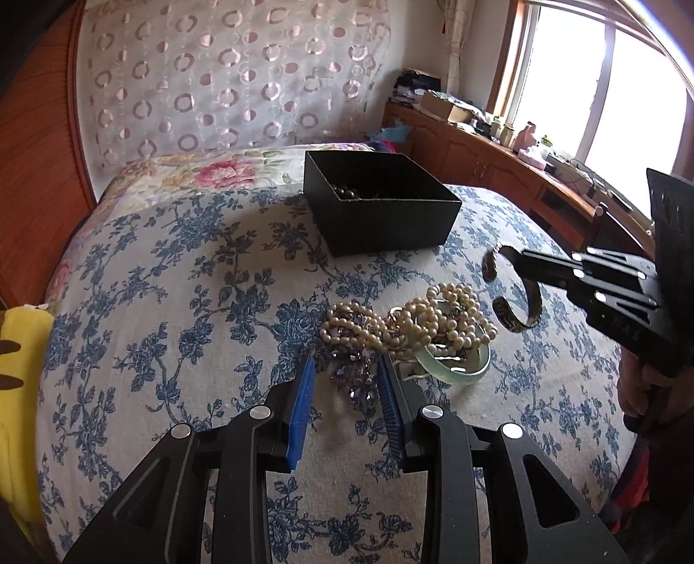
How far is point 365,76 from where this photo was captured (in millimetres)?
1570

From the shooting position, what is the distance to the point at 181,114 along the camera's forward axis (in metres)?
1.28

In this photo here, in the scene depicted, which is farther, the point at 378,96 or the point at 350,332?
the point at 378,96

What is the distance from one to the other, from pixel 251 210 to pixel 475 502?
297 mm

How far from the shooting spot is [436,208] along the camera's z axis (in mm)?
225

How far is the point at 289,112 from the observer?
1.63 m

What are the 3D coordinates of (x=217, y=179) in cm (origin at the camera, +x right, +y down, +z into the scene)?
(-51.7, -46.1, 90.4)

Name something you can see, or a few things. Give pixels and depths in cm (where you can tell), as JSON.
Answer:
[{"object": "black box", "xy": [377, 217], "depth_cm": 21.3}, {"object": "pearls", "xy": [416, 321], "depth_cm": 17.3}, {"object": "green bangle", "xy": [455, 369]}, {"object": "bed", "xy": [173, 304], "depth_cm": 17.5}]

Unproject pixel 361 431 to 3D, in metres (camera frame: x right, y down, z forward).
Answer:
(0.008, 0.078, 0.138)

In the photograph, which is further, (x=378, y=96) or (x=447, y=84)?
(x=378, y=96)

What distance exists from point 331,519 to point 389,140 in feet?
6.51

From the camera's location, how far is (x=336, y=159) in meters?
0.28

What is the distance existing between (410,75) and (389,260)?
2.21m

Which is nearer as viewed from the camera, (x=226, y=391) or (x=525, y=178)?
(x=226, y=391)

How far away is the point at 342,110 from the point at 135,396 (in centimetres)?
222.0

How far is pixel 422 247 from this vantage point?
26.4 cm

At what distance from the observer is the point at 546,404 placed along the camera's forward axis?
0.518 ft

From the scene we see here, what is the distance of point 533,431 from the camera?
142 millimetres
